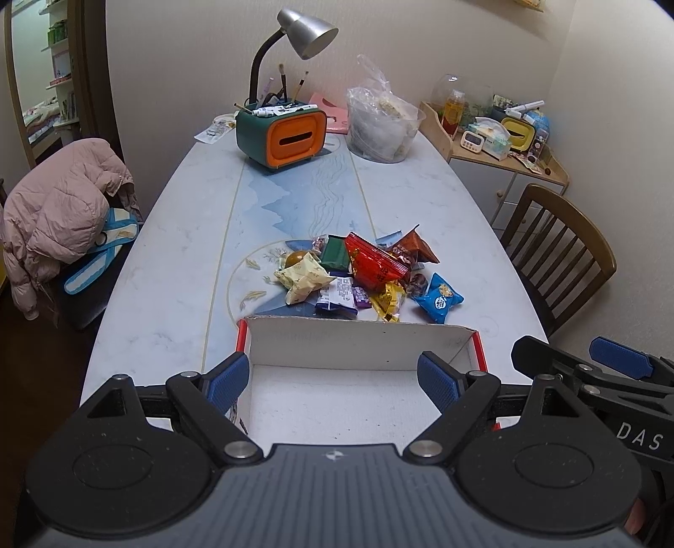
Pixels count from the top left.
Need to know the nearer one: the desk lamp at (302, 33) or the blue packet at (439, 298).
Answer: the blue packet
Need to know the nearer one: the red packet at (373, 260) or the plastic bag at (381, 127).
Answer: the red packet
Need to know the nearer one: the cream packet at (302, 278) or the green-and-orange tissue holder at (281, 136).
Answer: the cream packet
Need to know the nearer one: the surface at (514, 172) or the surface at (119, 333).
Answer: the surface at (119, 333)
